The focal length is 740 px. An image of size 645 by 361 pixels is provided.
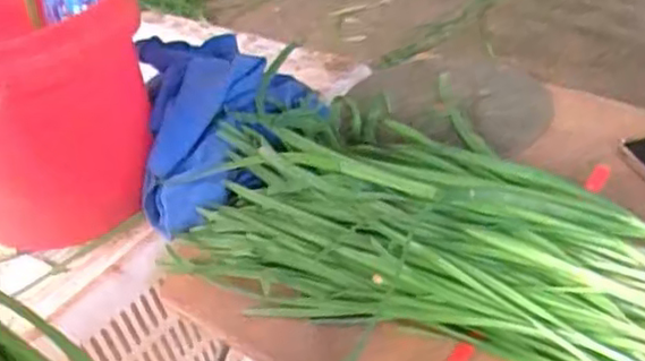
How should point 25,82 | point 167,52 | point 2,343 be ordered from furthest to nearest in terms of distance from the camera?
point 167,52
point 25,82
point 2,343

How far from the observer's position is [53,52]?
1.851 feet

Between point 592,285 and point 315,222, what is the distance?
0.21 meters

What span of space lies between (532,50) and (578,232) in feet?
3.96

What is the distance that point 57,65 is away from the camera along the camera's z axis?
568mm

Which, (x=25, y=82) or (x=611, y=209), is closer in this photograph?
(x=611, y=209)

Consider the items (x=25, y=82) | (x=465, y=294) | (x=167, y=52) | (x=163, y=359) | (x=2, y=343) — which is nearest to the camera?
(x=2, y=343)

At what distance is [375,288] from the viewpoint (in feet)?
1.71

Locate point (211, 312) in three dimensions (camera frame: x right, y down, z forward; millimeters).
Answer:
(-85, 102, 571)

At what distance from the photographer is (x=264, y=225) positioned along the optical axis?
588mm

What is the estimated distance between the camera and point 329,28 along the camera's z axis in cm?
190.0

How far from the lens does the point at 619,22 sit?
176.8 cm

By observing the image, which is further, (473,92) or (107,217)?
(473,92)

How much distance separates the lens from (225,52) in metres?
0.72

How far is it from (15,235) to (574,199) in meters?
0.46

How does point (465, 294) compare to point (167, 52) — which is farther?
point (167, 52)

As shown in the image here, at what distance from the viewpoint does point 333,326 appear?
52.3cm

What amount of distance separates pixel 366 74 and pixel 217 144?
266 mm

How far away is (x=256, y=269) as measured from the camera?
0.57 meters

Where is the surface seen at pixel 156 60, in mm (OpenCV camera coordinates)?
(-164, -119, 759)

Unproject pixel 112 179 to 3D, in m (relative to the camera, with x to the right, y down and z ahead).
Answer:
(-0.181, 0.000, 0.658)

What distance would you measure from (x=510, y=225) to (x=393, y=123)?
0.650 feet

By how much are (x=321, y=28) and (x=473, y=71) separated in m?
1.12
